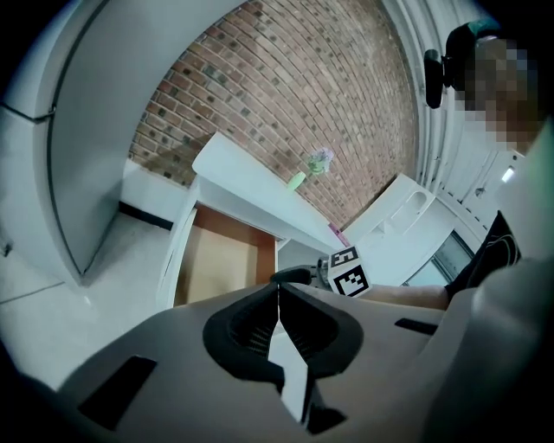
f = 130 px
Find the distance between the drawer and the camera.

38.4 centimetres

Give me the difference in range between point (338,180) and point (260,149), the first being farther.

42.2 centimetres

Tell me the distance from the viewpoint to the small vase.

78.1 centimetres

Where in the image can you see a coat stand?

I don't see the coat stand anywhere in the frame.

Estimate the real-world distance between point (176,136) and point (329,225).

115.4 centimetres

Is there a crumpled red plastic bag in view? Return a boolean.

false

